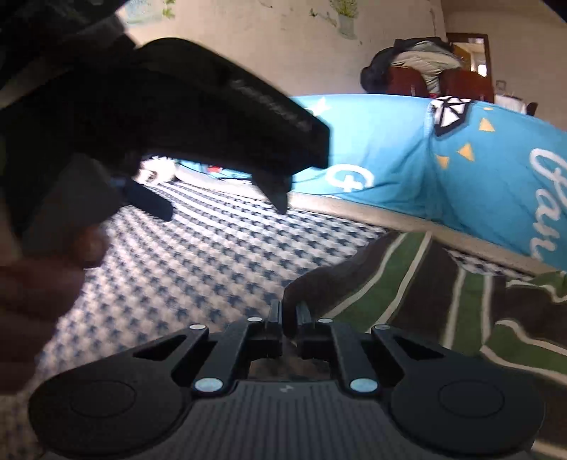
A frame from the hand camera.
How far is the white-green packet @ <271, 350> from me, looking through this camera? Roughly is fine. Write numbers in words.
Not found.
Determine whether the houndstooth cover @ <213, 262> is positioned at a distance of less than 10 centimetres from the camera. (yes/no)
No.
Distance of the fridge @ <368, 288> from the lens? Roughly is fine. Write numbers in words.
Not found.
